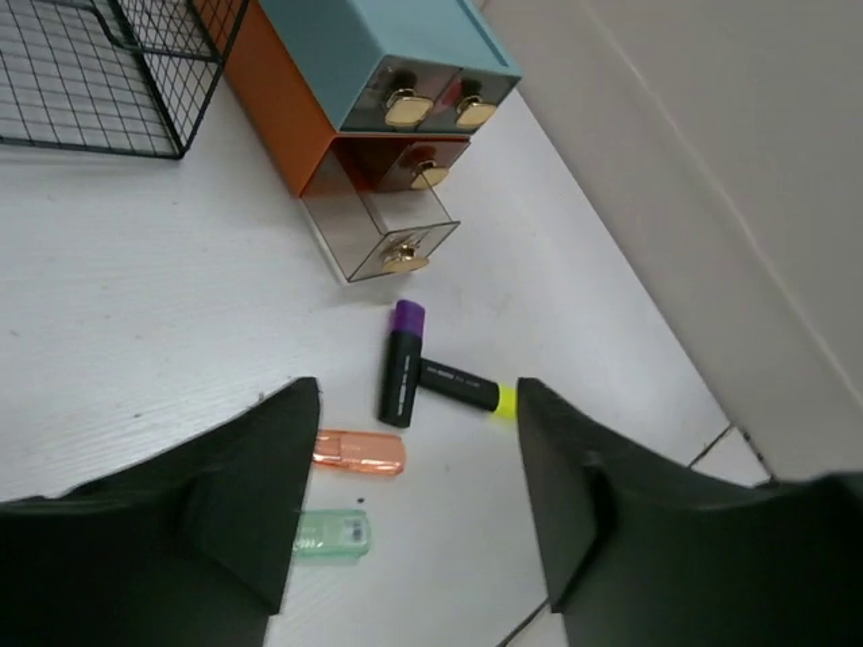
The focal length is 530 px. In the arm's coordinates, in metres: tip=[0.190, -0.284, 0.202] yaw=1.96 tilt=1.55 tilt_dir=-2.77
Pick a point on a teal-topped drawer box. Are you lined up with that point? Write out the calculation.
Teal-topped drawer box: pixel (387, 66)
Going straight down, the gripper lands at: (225, 547)
Error right in the image ≈ 0.001 m
Error up in the image ≈ 0.266 m
Image right, in the arm's axes = (cos(yaw), sin(yaw)) = (cos(1.96), sin(1.96)) = (-0.379, 0.925)
Image up, in the arm's axes = (-sin(yaw), cos(yaw)) = (-0.925, -0.379)
Move = error right × image right + error up × image up = 0.001 × (-0.379, 0.925) + 0.266 × (-0.925, -0.379) = (-0.246, -0.100) m
New position = tip + move = (0.190, -0.284) + (-0.246, -0.100) = (-0.056, -0.384) m
Distance to move = √((-0.246)² + (-0.100)²) = 0.266 m
Lined up (within 0.02 m)? 0.266 ≥ 0.02, so no
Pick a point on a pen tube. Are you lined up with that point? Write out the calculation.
Pen tube: pixel (409, 316)
Going straight down, the gripper lands at: (225, 547)
Error right in the image ≈ 0.096 m
Error up in the image ≈ 0.183 m
Image right, in the arm's axes = (cos(yaw), sin(yaw)) = (cos(1.96), sin(1.96)) = (-0.379, 0.925)
Image up, in the arm's axes = (-sin(yaw), cos(yaw)) = (-0.925, -0.379)
Move = error right × image right + error up × image up = 0.096 × (-0.379, 0.925) + 0.183 × (-0.925, -0.379) = (-0.206, 0.019) m
New position = tip + move = (0.190, -0.284) + (-0.206, 0.019) = (-0.016, -0.265) m
Distance to move = √((-0.206)² + 0.019²) = 0.207 m
Lined up (within 0.02 m)? 0.207 ≥ 0.02, so no
